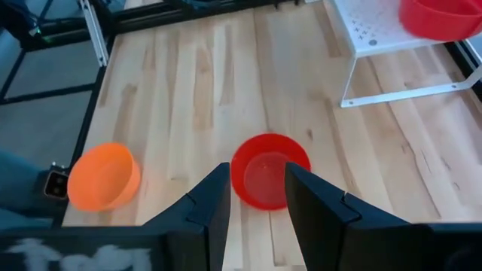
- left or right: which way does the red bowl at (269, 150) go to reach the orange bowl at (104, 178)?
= left
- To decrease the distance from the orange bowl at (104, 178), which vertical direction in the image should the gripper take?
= down
